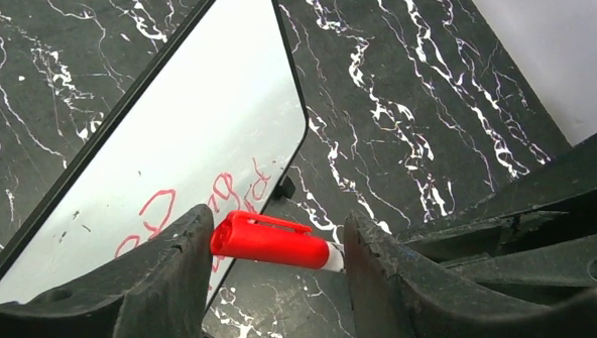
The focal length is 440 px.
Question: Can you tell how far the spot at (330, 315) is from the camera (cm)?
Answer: 43.5 cm

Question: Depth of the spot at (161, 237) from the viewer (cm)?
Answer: 10.9 cm

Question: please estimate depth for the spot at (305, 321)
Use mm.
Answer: 424 mm

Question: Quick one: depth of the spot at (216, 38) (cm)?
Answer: 26.2 cm

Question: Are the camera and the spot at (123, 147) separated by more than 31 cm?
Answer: no

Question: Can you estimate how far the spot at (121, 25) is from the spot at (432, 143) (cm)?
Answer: 37.3 cm

